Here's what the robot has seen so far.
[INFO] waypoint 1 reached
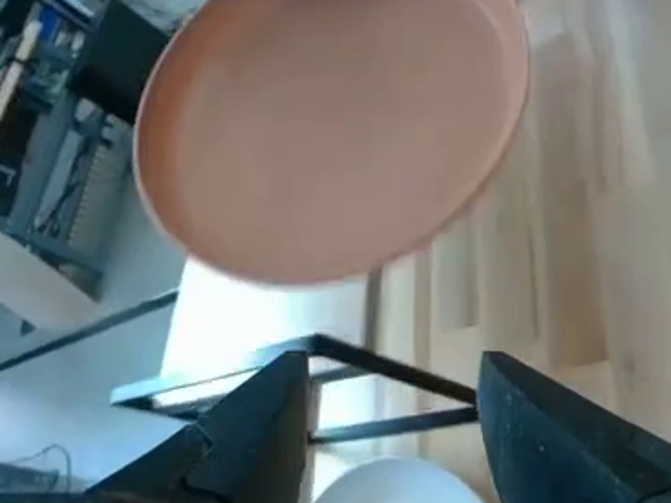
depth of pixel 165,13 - 4.61m
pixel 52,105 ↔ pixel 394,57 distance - 4.10m
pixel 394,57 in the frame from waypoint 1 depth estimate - 0.28m
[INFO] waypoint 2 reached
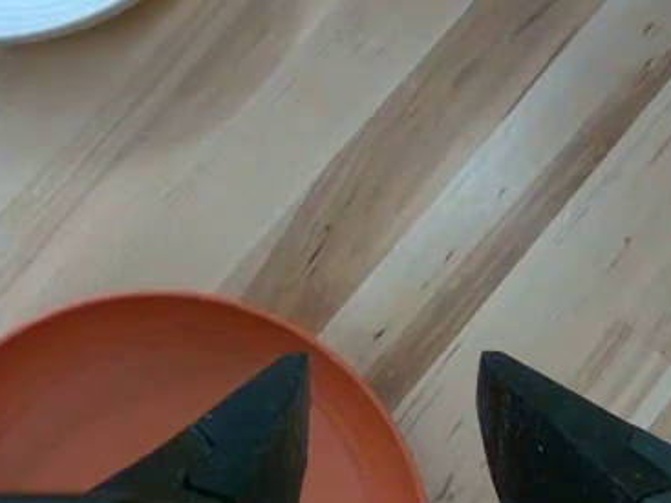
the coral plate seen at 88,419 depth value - 0.23m
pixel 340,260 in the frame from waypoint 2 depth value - 0.25m
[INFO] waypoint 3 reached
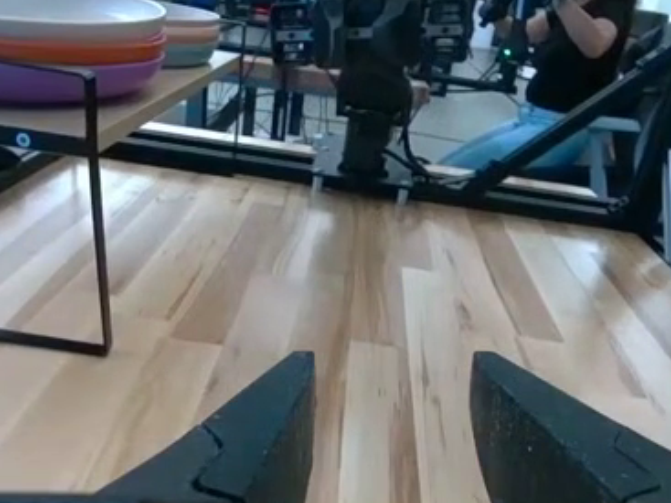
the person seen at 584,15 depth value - 1.78m
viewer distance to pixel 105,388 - 0.36m
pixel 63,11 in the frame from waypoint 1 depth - 4.30m
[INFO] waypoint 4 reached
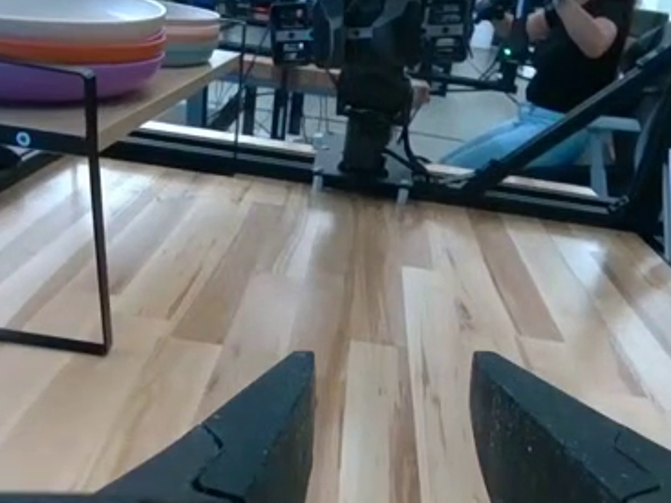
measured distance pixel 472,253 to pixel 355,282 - 0.16m
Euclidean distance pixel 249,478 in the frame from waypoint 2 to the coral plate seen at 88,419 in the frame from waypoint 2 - 0.20m
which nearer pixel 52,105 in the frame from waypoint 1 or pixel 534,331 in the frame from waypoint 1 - Pixel 534,331 in the frame from waypoint 1
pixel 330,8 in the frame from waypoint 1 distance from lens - 0.31m
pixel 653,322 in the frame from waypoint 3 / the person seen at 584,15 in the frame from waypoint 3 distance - 1.53m
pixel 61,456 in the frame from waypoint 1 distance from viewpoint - 2.98m
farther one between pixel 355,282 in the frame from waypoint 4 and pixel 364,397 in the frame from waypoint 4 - Pixel 355,282 in the frame from waypoint 4
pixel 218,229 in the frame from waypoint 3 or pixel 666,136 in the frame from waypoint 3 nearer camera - Pixel 218,229 in the frame from waypoint 3
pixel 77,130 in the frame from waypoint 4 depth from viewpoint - 0.33m
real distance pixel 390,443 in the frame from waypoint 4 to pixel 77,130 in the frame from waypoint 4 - 0.25m
